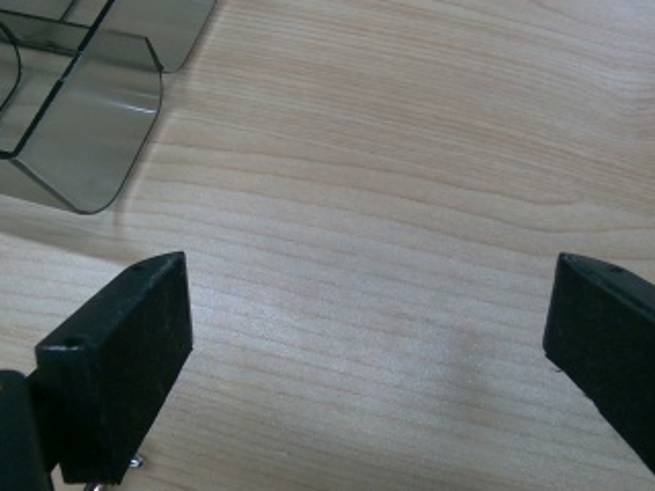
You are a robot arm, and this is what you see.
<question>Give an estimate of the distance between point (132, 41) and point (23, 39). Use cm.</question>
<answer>Around 6.0 centimetres.</answer>
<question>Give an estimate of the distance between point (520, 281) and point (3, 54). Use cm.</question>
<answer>Around 20.8 centimetres.</answer>
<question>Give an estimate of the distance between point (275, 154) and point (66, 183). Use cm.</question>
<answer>Around 6.6 centimetres.</answer>
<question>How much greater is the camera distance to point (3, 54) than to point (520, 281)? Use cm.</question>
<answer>Around 3.6 centimetres.</answer>
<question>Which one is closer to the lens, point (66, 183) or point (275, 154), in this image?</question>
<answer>Point (66, 183).</answer>
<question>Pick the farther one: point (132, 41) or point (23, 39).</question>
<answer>Point (23, 39).</answer>
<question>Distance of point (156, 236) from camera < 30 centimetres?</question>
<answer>Yep.</answer>
